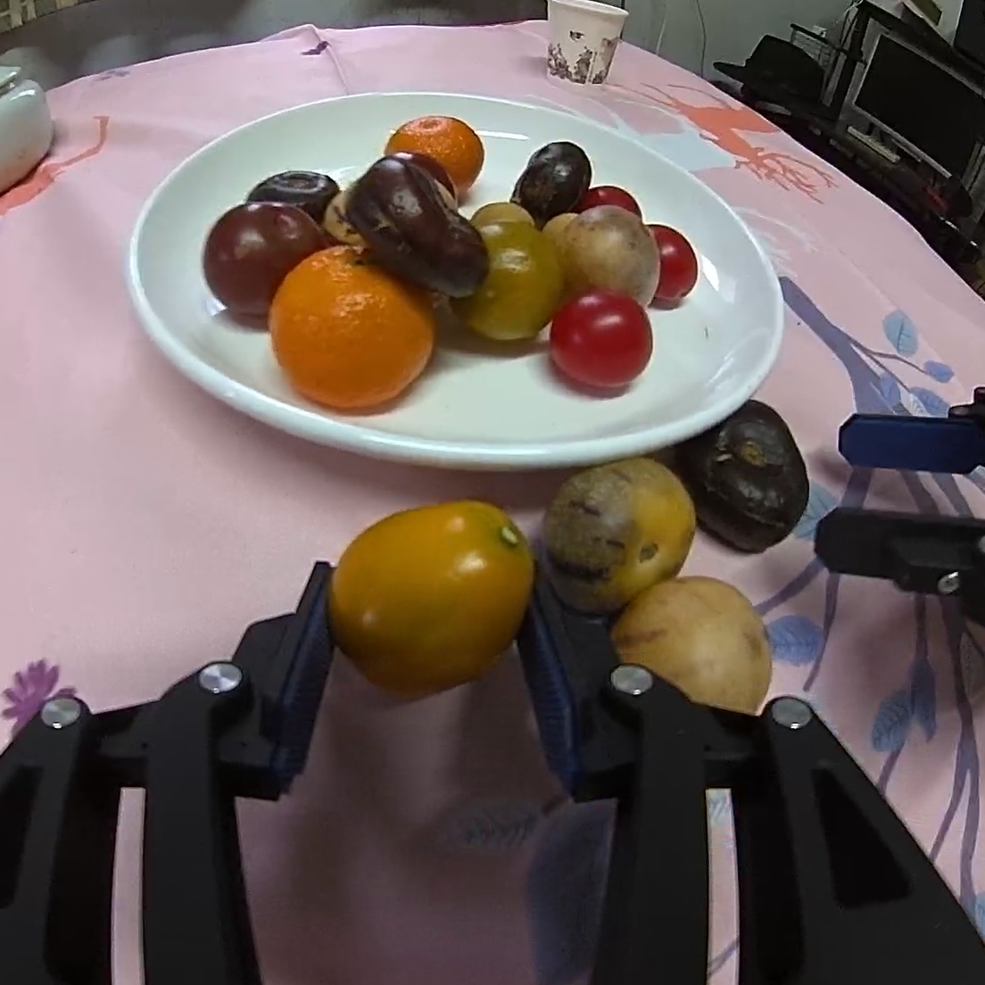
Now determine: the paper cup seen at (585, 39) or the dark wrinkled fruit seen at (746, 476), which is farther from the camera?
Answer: the paper cup
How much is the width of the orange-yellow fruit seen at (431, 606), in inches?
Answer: 1.6 in
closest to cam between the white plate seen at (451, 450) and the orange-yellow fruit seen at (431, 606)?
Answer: the orange-yellow fruit
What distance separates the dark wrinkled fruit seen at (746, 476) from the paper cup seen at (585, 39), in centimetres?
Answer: 40.7 cm
